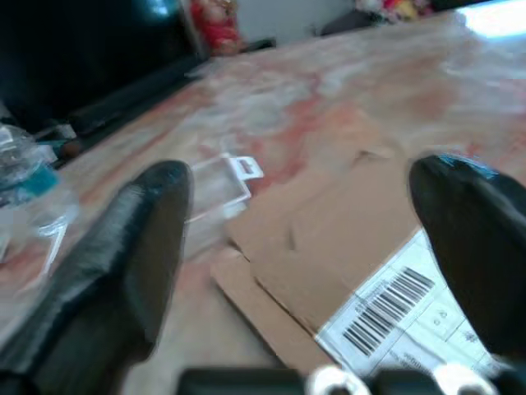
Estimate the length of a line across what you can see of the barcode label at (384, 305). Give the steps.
Real size: about 1.5 cm
Endpoints: (375, 297), (400, 320)
Apparent size = sqrt((400 - 375)^2 + (320 - 297)^2) = 34 px
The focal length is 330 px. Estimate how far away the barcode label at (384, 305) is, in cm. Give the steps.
Depth = focal length * real size / apparent size = 330 * 1.5 / 34 = 14.6 cm
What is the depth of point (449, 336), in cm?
13.9
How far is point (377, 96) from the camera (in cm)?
40.1
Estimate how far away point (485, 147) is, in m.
0.259
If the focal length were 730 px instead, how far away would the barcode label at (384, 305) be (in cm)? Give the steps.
Depth = focal length * real size / apparent size = 730 * 1.5 / 34 = 32.2 cm
